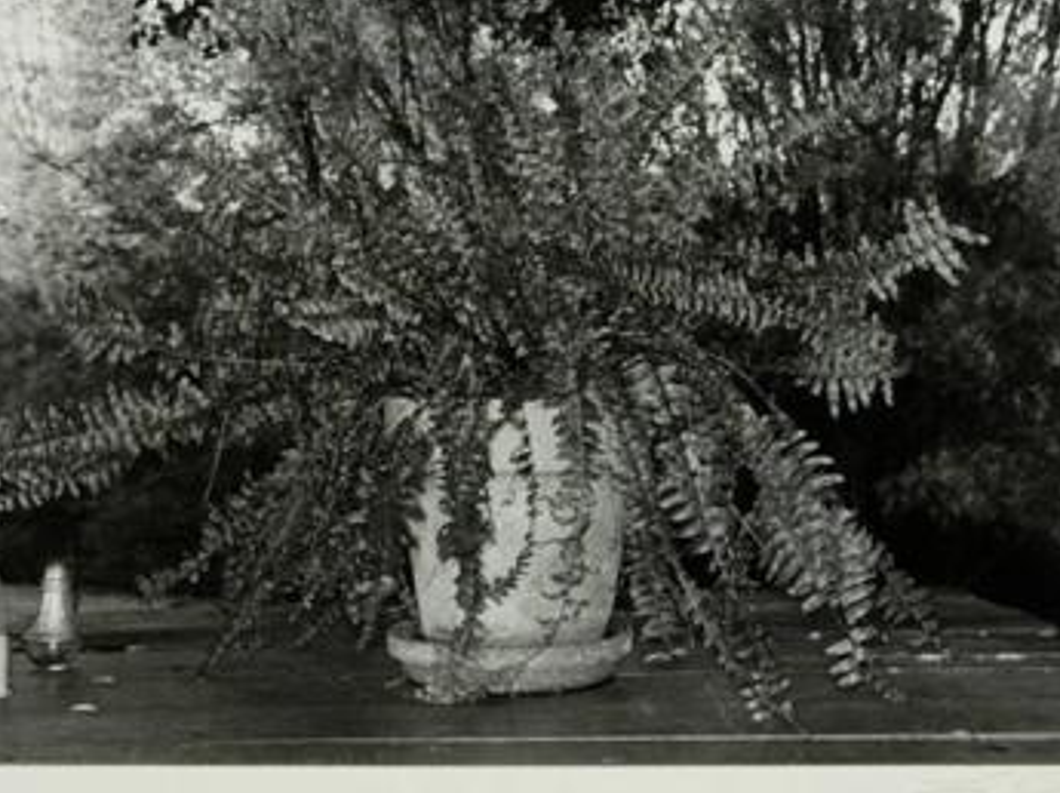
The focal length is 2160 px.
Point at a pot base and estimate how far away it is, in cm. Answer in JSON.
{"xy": [508, 662], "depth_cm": 173.6}
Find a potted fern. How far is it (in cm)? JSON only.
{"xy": [474, 327], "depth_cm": 173.4}
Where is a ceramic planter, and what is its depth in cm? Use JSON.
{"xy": [526, 554], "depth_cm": 170.1}
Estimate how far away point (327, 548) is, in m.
1.775
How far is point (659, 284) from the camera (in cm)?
170.9
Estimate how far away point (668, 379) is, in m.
1.727
